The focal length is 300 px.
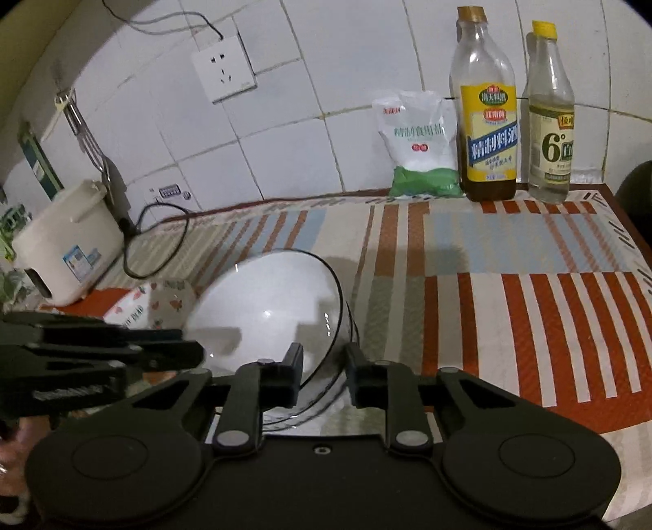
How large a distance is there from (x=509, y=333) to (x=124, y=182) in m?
0.76

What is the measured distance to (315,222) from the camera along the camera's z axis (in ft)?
1.42

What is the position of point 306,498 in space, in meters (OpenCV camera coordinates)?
(-0.003, 0.037, 0.043)

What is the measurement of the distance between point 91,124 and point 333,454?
75.9 cm

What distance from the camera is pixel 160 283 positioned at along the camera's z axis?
35.7 cm

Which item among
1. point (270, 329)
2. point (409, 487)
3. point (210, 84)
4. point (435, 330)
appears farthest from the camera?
point (210, 84)

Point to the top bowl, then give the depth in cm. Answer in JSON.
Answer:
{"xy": [269, 314], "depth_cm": 20.0}

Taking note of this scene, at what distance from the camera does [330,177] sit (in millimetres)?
474

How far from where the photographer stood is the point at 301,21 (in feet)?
0.96

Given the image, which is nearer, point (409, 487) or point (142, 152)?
point (409, 487)

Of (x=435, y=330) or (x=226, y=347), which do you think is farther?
(x=435, y=330)

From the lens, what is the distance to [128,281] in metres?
0.49

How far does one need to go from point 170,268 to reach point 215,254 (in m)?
0.10

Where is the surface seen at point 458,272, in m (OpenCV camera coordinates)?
(0.142, -0.011, 0.291)

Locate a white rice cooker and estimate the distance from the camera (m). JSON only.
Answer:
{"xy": [65, 240], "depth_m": 0.449}

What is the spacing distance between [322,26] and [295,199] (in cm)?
29.0

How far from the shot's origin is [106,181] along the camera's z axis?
0.54 m

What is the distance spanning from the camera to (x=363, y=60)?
0.32 meters

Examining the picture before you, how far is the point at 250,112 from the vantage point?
0.41 m
